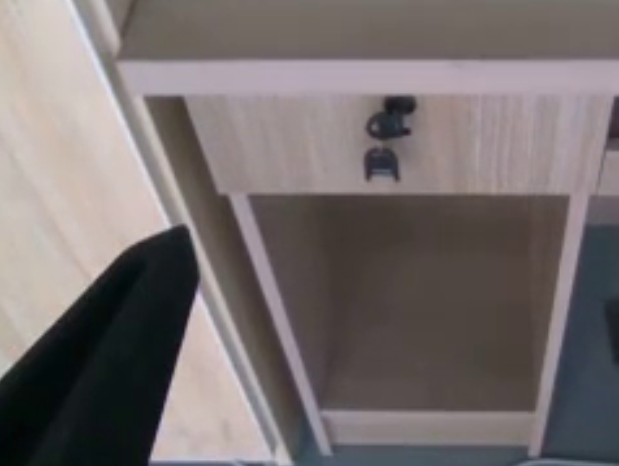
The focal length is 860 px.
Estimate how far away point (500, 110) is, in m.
0.603
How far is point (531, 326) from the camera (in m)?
1.125
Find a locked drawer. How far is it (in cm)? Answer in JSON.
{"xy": [487, 144], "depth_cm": 63.5}
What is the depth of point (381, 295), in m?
1.163
